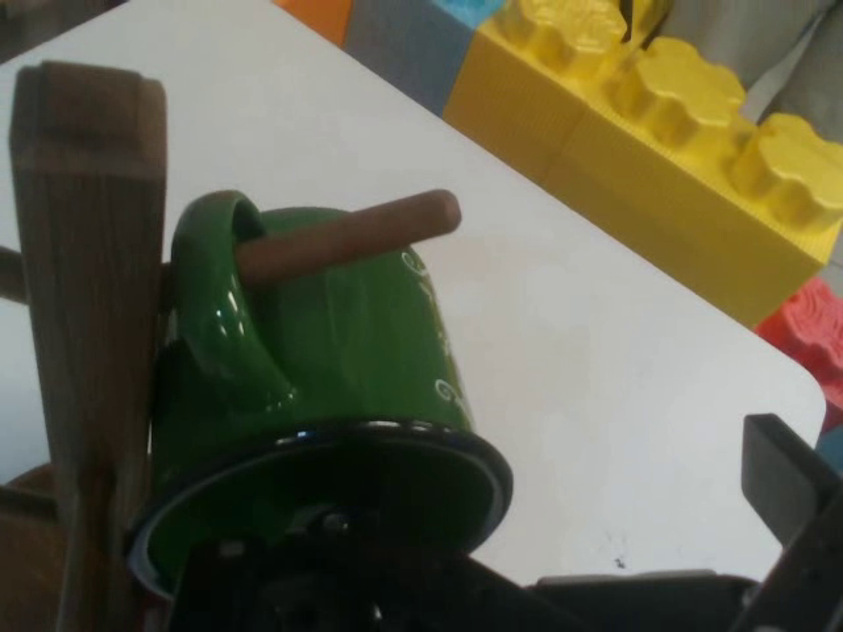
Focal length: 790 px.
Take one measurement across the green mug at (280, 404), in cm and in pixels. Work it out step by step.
Real size ≈ 7.3 cm
Endpoints: (155, 387), (471, 431)
Size in the image = √((471 - 155)² + (431 - 387)²) = 319 px
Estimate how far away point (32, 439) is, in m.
0.404
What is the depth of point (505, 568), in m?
0.441
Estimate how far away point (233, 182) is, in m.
0.534
